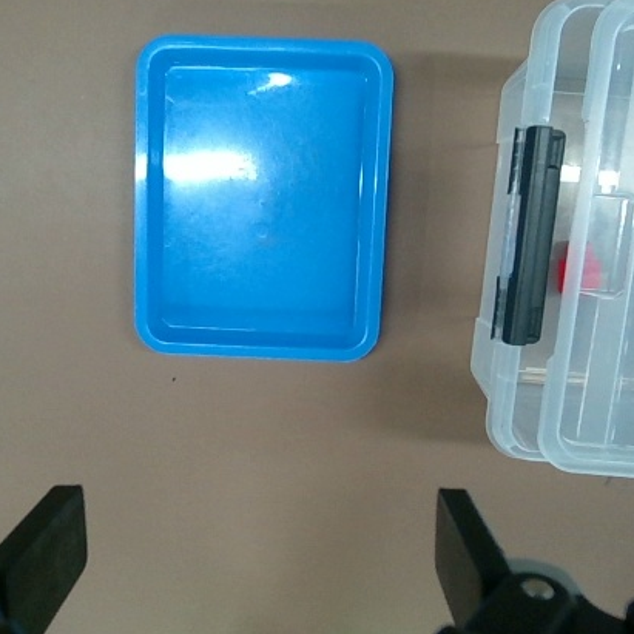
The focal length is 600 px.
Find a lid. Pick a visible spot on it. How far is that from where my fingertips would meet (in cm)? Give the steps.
Where the fingertips would meet: at (260, 524), depth ≈ 16.4 cm
Lid: at (264, 133), depth ≈ 64.2 cm
Forward = object depth - fingertip depth = 64.2 - 16.4 = 47.8 cm
Right of the fingertips ≈ -2.6 cm
Down from the fingertips ≈ -23.9 cm
Distance = sqrt(forward^2 + right^2 + down^2) = sqrt(47.8^2 + (-2.6)^2 + (-23.9)^2) = 53.5 cm
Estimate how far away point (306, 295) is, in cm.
66.7
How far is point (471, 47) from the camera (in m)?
0.626
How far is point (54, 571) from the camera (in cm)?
13.3
